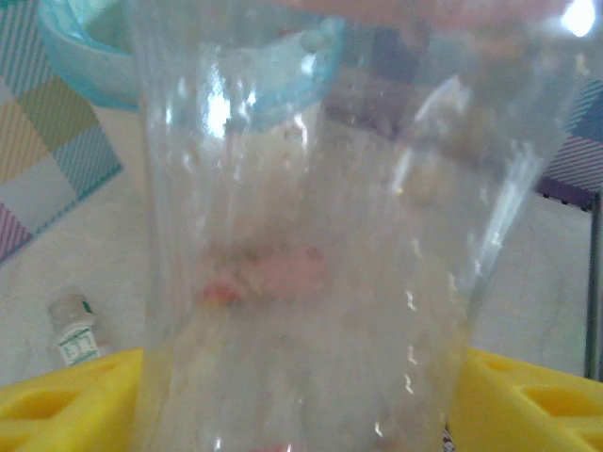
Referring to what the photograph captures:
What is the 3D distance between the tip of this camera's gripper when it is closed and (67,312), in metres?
0.408

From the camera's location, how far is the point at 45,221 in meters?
0.554

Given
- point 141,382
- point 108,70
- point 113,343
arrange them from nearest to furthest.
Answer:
point 141,382 < point 108,70 < point 113,343

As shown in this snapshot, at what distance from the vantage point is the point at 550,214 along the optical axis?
1.893 feet

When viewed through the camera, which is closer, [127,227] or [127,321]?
[127,321]

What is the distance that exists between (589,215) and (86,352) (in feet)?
2.367

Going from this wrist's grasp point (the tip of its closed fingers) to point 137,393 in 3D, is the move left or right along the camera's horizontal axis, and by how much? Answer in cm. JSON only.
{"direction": "left", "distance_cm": 3.5}

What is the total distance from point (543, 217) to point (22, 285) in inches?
29.64

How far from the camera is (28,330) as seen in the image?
0.437 metres

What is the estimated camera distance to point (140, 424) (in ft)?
0.263

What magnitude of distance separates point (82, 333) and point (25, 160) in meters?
0.274

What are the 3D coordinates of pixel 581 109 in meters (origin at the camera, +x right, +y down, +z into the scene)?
(0.435, -0.179, 0.558)

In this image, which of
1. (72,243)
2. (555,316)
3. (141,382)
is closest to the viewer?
(141,382)

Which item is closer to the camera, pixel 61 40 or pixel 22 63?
pixel 61 40

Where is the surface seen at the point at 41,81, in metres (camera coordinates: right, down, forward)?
(-0.329, -0.189, 0.474)

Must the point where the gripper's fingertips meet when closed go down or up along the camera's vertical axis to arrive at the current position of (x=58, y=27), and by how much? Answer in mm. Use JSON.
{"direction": "up", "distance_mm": 189}

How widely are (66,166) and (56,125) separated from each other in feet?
0.209

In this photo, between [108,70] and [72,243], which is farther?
[72,243]

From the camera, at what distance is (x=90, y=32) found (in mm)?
372

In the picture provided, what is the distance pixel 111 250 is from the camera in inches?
20.22

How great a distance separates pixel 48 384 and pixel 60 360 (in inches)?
14.12

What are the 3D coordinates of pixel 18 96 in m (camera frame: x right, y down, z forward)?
(-0.346, -0.163, 0.457)

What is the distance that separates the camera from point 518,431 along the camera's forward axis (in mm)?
60

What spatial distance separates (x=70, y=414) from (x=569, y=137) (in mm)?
737

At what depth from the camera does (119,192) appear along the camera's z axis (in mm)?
582

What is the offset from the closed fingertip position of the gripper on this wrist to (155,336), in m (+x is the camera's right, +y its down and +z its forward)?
(-0.165, 0.093, 0.339)

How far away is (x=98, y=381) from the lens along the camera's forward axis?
7.1 cm
